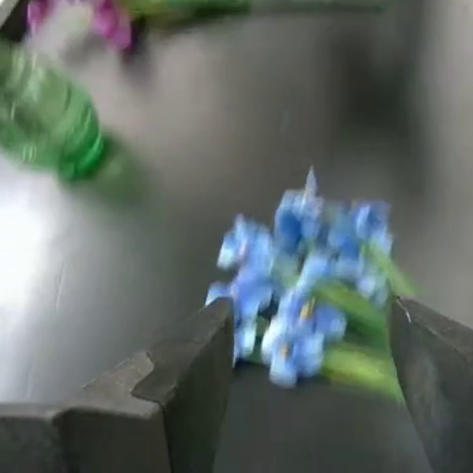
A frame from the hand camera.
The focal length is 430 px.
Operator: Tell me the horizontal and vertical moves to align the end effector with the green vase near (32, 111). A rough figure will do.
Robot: 17 centimetres left, 4 centimetres up
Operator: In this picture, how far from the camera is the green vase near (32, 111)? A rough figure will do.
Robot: 28 centimetres
